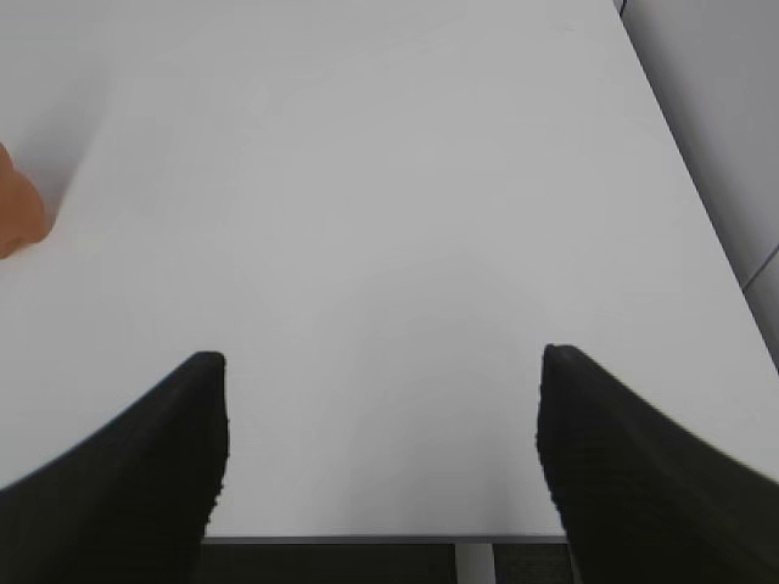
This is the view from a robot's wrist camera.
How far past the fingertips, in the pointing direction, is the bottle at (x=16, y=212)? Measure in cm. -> 30.8 cm ahead.
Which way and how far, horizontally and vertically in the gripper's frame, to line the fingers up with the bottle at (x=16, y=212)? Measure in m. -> Go 0.253 m left and 0.064 m down.
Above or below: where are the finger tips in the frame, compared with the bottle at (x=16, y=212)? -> In the frame, the finger tips are below the bottle at (x=16, y=212).
